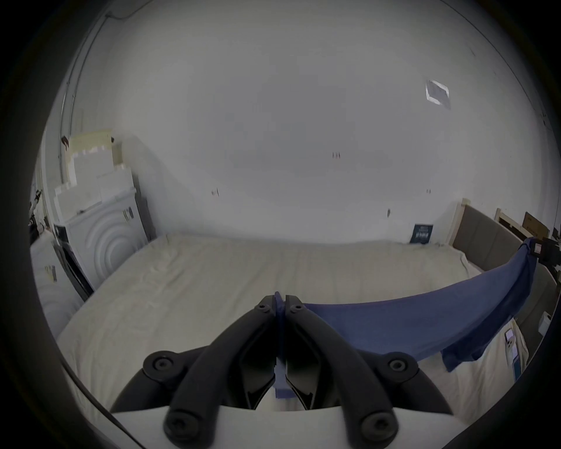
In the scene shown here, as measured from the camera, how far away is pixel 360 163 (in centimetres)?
71.7

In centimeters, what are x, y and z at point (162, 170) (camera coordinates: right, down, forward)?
(-76.8, -35.0, 85.4)

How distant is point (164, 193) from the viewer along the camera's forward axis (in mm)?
921

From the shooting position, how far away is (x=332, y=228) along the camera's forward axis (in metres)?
0.87

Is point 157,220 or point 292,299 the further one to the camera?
point 157,220

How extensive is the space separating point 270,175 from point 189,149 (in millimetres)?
501

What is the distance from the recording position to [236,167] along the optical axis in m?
0.80

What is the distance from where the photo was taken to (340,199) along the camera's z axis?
0.81 meters

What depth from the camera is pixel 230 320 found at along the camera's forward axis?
43.1 centimetres

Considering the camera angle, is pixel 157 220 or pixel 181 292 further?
pixel 157 220

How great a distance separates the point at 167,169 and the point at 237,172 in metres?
0.50

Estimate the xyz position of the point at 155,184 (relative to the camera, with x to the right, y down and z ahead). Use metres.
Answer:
(-0.863, -0.282, 0.900)

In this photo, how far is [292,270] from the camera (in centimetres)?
66.3

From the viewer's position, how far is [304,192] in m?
0.81

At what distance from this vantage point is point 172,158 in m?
0.81

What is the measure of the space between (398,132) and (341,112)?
1.055ft

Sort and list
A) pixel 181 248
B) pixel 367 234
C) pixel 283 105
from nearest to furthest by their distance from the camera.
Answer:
pixel 283 105
pixel 181 248
pixel 367 234

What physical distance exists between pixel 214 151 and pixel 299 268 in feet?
2.37

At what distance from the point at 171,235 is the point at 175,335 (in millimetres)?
730

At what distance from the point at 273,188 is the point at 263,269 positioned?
404 mm

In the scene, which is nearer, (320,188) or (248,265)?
(248,265)

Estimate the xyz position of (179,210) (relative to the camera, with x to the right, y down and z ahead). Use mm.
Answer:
(-662, -99, 954)

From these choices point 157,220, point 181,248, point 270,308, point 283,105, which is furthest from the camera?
point 157,220
